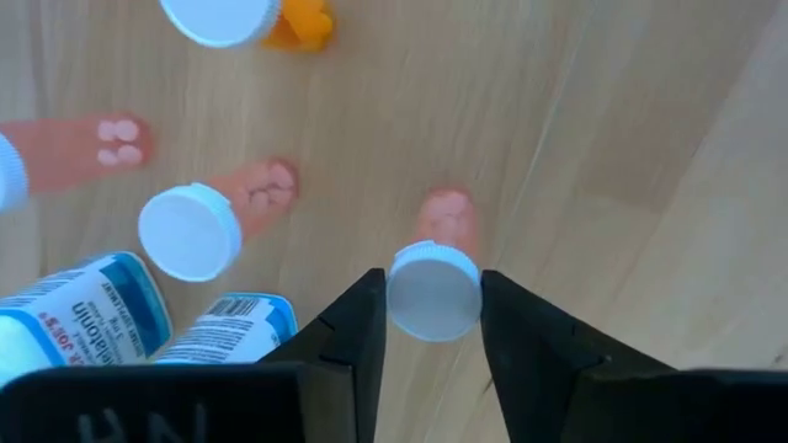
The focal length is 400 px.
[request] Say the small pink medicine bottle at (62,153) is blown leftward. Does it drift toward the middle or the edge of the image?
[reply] the edge
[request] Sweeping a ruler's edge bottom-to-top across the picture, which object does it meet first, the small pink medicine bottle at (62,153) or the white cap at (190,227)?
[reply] the white cap
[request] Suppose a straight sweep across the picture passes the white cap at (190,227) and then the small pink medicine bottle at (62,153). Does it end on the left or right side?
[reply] left
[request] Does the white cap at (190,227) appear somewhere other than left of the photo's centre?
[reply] no
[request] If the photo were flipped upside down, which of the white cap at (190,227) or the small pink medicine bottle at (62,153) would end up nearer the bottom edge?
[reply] the small pink medicine bottle
